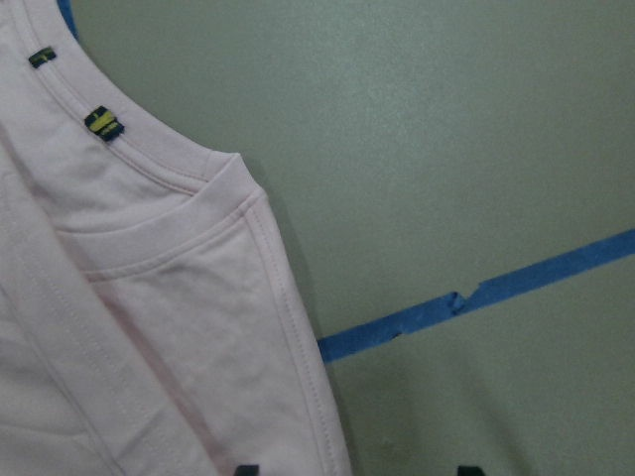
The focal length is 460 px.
Looking through the camera, point (210, 408) is about 18 centimeters away.
Measured from the camera, point (34, 216) is 20 centimeters away.
Judging by eye, point (250, 264) is 19 centimeters from the camera.
